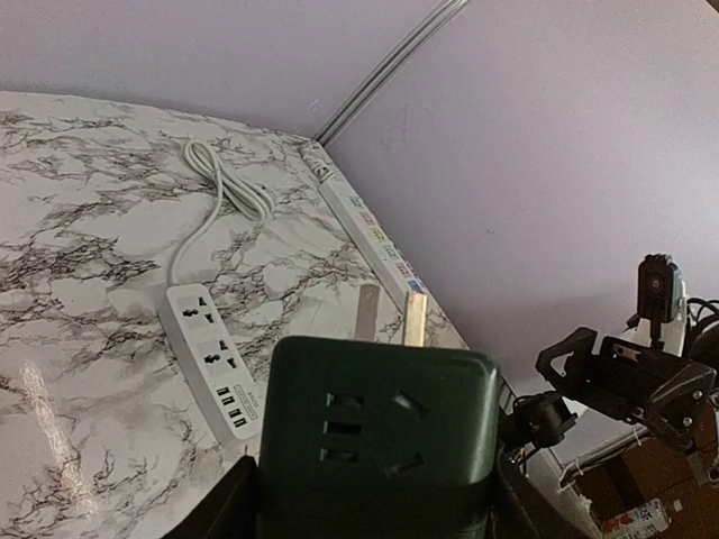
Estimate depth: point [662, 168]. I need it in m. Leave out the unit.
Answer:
0.580
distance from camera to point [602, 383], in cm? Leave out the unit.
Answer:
29.3
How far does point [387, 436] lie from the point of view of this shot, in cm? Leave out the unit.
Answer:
7.8
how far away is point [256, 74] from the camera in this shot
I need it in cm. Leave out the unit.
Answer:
62.8
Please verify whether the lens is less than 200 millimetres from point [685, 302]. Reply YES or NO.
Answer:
NO
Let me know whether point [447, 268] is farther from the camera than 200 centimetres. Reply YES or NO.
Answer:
NO
